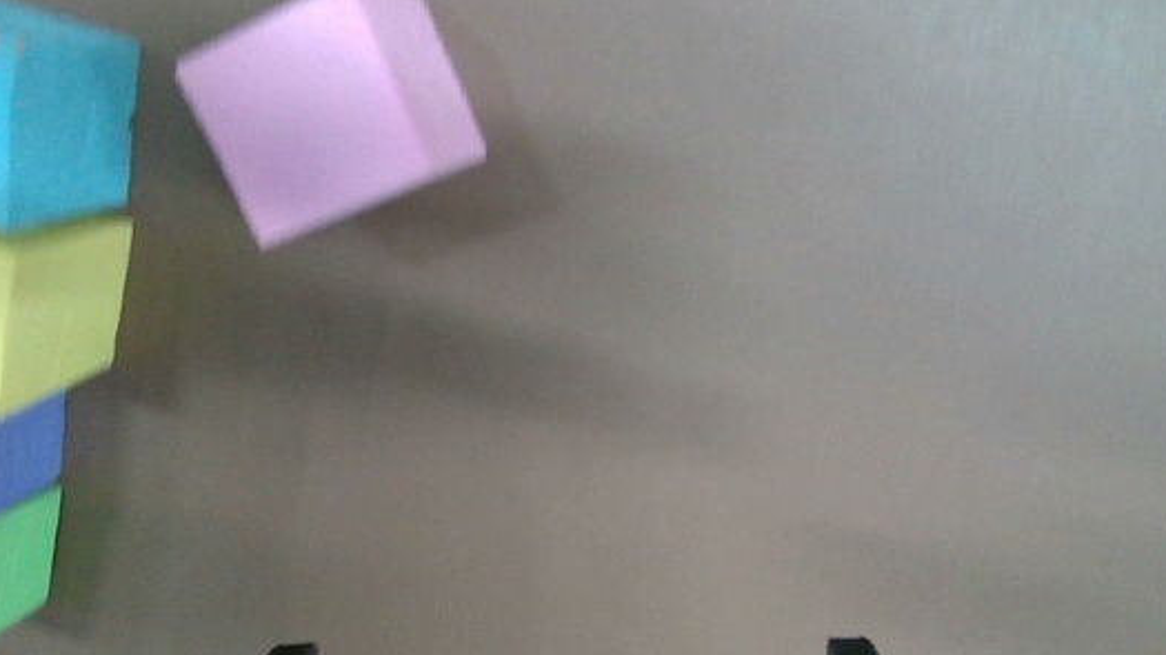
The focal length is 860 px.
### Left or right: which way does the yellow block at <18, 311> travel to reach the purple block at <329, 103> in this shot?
Right.

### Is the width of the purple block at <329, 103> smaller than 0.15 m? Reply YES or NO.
YES.

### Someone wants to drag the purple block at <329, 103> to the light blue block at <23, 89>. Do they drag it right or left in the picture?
Left.

